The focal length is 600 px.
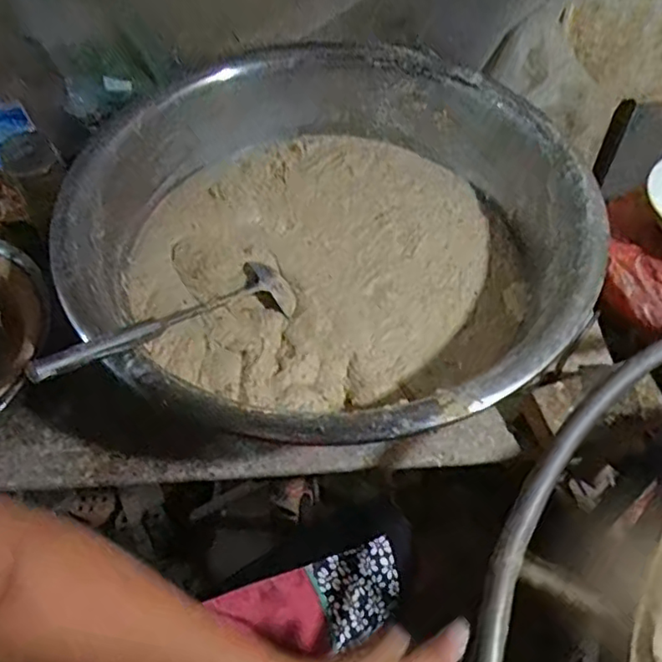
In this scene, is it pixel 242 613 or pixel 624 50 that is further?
pixel 624 50

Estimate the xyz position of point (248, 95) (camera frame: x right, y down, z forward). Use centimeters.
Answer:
(-12.8, -36.6, 93.5)

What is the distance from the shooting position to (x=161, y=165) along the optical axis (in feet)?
2.699

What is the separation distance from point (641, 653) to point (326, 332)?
1.421 feet

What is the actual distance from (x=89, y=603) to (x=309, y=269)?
0.509 metres

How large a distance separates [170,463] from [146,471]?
0.031 m

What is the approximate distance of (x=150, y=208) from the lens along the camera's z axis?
2.653ft

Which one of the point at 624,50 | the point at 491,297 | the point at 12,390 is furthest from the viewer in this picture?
the point at 624,50

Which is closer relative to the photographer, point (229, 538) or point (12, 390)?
point (12, 390)

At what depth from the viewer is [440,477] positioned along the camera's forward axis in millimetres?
1318

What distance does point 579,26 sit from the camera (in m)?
0.862

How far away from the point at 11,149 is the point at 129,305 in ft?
0.797

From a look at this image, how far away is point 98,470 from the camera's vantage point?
0.670m

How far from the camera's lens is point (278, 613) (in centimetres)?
53.0

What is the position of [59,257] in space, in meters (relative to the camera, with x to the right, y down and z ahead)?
(-0.291, -0.078, 0.645)

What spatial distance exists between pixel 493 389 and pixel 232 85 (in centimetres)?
62.8

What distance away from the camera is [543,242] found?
28.87 inches

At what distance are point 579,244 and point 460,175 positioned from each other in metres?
0.276

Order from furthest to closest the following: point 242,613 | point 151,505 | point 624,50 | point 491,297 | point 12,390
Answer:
point 151,505 → point 624,50 → point 491,297 → point 12,390 → point 242,613

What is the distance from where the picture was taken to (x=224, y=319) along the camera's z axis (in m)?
0.698

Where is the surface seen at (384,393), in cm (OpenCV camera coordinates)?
(5.7, 6.7, 65.0)

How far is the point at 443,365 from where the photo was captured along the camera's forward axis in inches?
27.21
